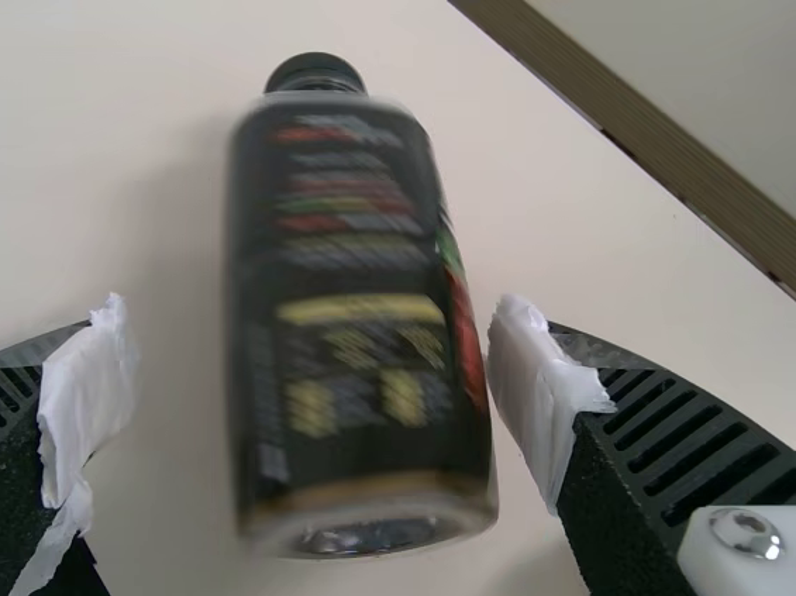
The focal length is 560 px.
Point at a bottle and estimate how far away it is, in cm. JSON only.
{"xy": [362, 436], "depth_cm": 9.5}
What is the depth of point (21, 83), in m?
0.234
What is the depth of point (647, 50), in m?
0.341
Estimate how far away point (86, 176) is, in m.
0.216
